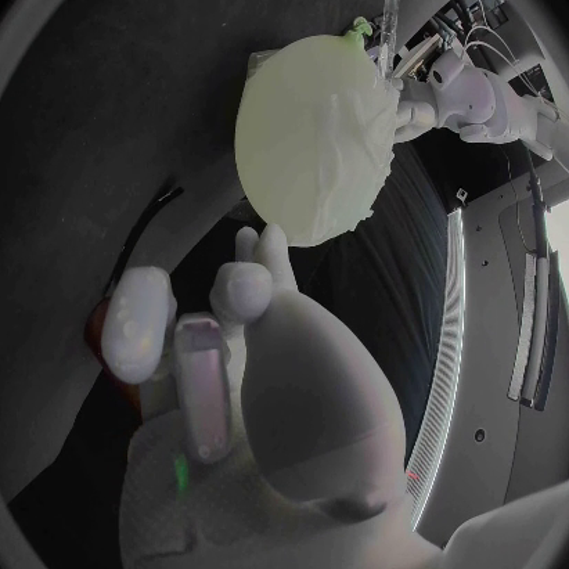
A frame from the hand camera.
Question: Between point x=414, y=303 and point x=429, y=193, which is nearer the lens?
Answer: point x=414, y=303

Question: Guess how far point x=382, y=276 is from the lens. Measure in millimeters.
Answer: 1043

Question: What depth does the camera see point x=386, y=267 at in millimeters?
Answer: 1075

